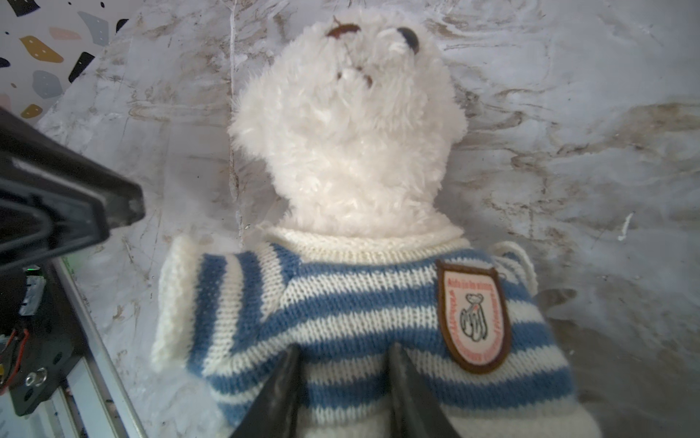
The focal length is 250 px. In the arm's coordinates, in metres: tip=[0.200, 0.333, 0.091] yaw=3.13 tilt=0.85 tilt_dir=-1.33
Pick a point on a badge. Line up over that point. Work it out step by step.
Badge: at (472, 315)
Where the gripper would land: (341, 357)
Gap right in the picture ≈ 0.048 m
Gap up in the picture ≈ 0.014 m
Picture right, in the arm's axes = (cos(yaw), sin(yaw)) = (cos(3.13), sin(3.13)) = (-1.000, 0.012)
Picture up, in the arm's axes = (-sin(yaw), cos(yaw)) = (-0.012, -1.000)
Move = gap right · picture right + gap up · picture up = 0.048 · (-1.000, 0.012) + 0.014 · (-0.012, -1.000) = (-0.048, -0.013) m
New position = tip + move = (0.200, 0.333) + (-0.048, -0.013) = (0.152, 0.320) m
Distance to move = √((-0.048)² + (-0.013)²) = 0.050 m
Lined up before moving (within 0.02 m)? 0.050 ≥ 0.02, so no
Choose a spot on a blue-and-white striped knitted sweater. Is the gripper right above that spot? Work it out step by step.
Blue-and-white striped knitted sweater: at (336, 295)
Where the gripper would land: (341, 357)
Gap right in the picture ≈ 0.002 m
Gap up in the picture ≈ 0.020 m
Picture right, in the arm's axes = (cos(yaw), sin(yaw)) = (cos(3.13), sin(3.13)) = (-1.000, 0.012)
Picture up, in the arm's axes = (-sin(yaw), cos(yaw)) = (-0.012, -1.000)
Move = gap right · picture right + gap up · picture up = 0.002 · (-1.000, 0.012) + 0.020 · (-0.012, -1.000) = (-0.002, -0.020) m
New position = tip + move = (0.200, 0.333) + (-0.002, -0.020) = (0.198, 0.313) m
Distance to move = √((-0.002)² + (-0.020)²) = 0.02010 m
Lined up (within 0.02 m)? 0.02010 ≥ 0.02, so no
